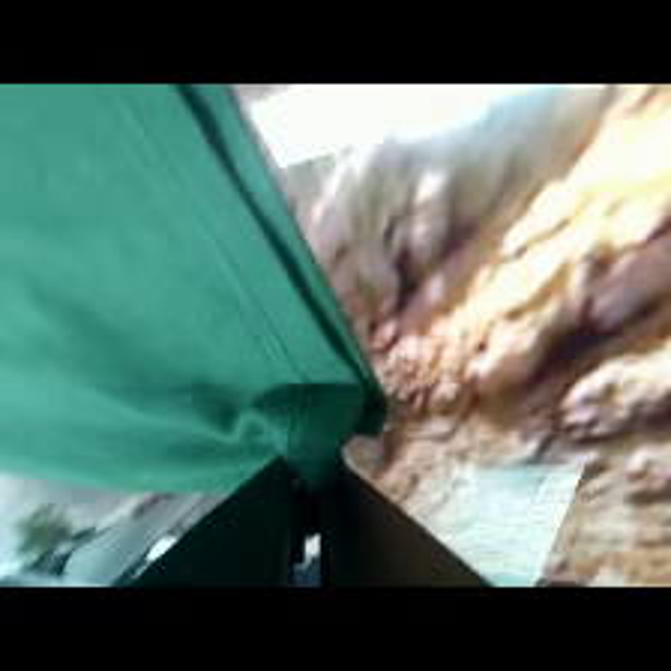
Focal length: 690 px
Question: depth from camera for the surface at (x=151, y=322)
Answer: 0.205 meters

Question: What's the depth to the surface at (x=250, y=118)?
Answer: 0.150 meters

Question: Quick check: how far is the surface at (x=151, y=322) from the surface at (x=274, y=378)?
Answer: 0.041 meters

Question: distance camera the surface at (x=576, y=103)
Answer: 0.123 meters

